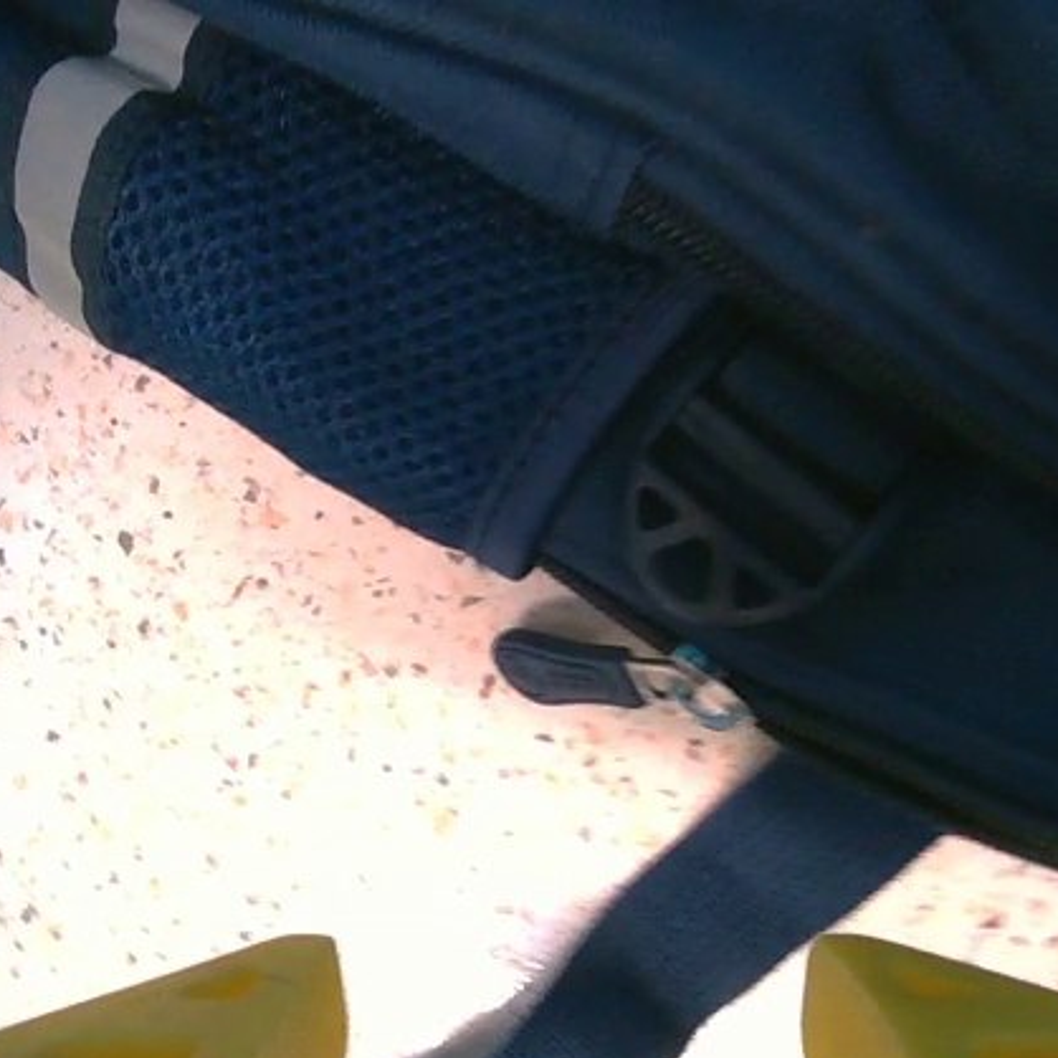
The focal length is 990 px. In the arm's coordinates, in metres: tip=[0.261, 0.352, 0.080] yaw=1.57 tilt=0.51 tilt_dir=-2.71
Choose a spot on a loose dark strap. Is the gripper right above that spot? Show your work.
Loose dark strap: at (694, 975)
Spot straight below the gripper: (667, 836)
Gap right in the picture: about 0.005 m
Gap up in the picture: about -0.021 m
Picture right, in the arm's axes = (cos(yaw), sin(yaw)) = (cos(1.57), sin(1.57)) = (0.001, 1.000)
Picture up, in the arm's axes = (-sin(yaw), cos(yaw)) = (-1.000, 0.001)
Move = gap right * picture right + gap up * picture up = 0.005 * (0.001, 1.000) + (-0.021) * (-1.000, 0.001) = (0.021, 0.005) m
New position = tip + move = (0.261, 0.352) + (0.021, 0.005) = (0.282, 0.357) m
Distance to move = sqrt(0.021^2 + 0.005^2) = 0.022 m
Lined up (within 0.02 m)? 0.022 >= 0.02, so no
